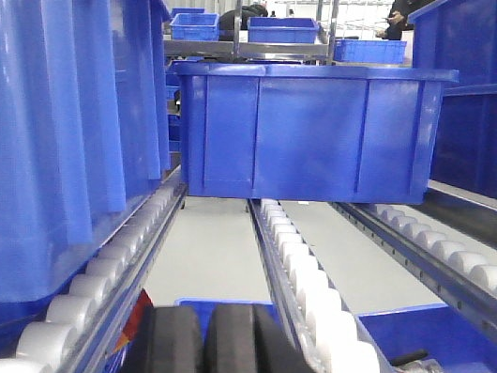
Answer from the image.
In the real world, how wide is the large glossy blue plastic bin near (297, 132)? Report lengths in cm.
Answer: Around 17.4 cm.
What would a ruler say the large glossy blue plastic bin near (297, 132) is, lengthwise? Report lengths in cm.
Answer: Around 33.7 cm.
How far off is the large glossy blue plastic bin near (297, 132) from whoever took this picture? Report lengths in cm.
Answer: Around 60.6 cm.
